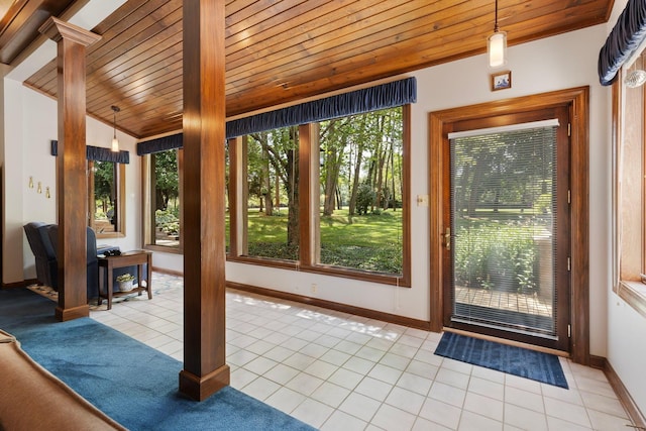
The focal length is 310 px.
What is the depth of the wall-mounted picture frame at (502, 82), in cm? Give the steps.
Edge pixels: (501, 71), (501, 90)
Actual size ≈ 16.7 cm
Apparent size = 90 − 71 = 19 px
Depth = focal length × actual size / apparent size = 310 × 16.7 / 19 = 272.5 cm
